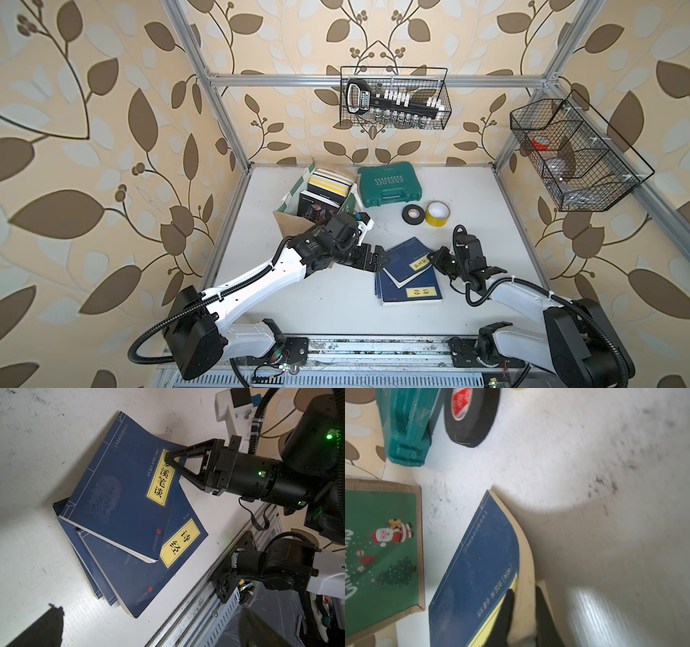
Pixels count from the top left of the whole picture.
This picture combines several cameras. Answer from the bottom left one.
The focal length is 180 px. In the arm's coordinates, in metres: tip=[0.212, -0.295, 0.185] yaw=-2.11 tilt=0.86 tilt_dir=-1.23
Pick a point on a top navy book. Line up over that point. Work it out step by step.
Top navy book: pixel (118, 496)
Spot straight below the gripper: (73, 576)
Error right in the image: about 0.039 m
Error up in the image: about 0.095 m
Image right, in the arm's axes = (cos(yaw), sin(yaw)) = (cos(-2.11), sin(-2.11)) = (-0.513, -0.858)
Image up, in the arm's axes = (-sin(yaw), cos(yaw)) = (0.858, -0.513)
Move = error right * image right + error up * image up = 0.039 * (-0.513, -0.858) + 0.095 * (0.858, -0.513) = (0.062, -0.082) m
Goal = tip + move = (0.212, -0.295) + (0.062, -0.082) = (0.274, -0.377) m
Length of the move = sqrt(0.062^2 + (-0.082)^2) = 0.103 m
Lined up before the move (within 0.02 m)? 0.103 >= 0.02, so no
